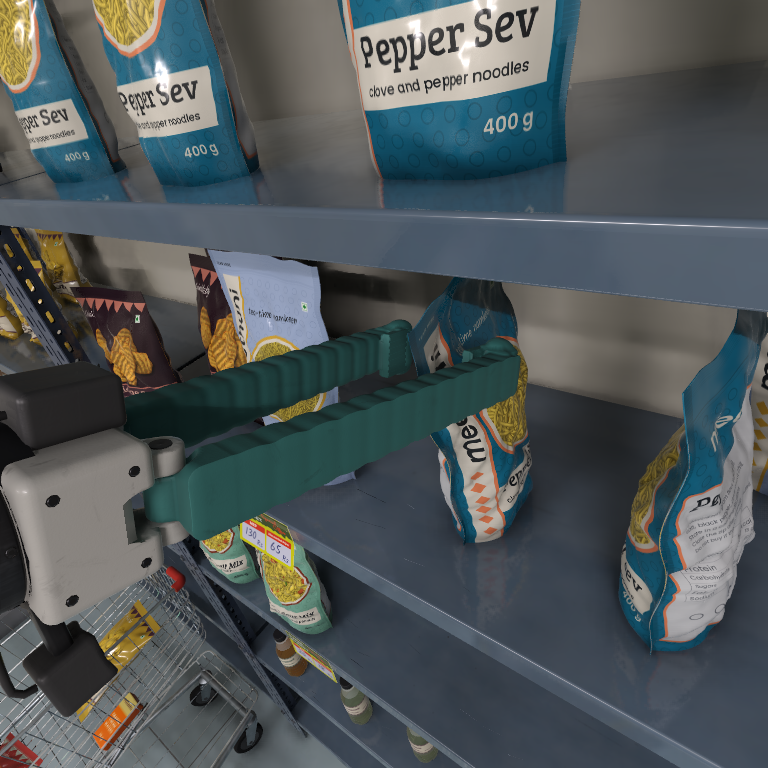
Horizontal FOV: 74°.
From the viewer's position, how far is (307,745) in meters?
1.629

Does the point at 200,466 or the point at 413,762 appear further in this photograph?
the point at 413,762

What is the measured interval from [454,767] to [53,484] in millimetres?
1227

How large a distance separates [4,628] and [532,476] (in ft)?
8.407

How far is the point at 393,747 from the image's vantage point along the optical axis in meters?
1.126

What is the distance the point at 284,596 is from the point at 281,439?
76.3 centimetres

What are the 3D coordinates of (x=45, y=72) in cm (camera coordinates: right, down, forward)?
(-36.2, -33.3, 54.2)

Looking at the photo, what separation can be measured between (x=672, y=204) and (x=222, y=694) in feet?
6.308

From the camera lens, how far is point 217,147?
418 mm

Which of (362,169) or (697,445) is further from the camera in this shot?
(362,169)

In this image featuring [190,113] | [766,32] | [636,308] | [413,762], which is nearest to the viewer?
[190,113]

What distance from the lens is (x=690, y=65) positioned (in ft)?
1.578

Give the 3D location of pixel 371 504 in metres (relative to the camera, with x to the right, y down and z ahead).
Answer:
(-0.016, 0.153, 0.643)

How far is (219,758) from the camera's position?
4.922ft

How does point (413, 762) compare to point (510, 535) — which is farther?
point (413, 762)

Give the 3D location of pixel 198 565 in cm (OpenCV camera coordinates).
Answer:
(-41.7, 40.8, 113.9)

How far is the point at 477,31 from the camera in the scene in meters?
0.248

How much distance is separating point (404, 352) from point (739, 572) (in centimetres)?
38.7

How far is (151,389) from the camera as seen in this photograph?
848mm

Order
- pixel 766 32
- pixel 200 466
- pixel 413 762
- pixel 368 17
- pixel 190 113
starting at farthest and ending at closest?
pixel 413 762 > pixel 766 32 > pixel 190 113 > pixel 368 17 > pixel 200 466

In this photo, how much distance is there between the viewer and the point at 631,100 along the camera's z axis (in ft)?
1.302

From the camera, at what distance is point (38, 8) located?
1.682ft

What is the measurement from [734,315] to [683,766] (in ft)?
1.477
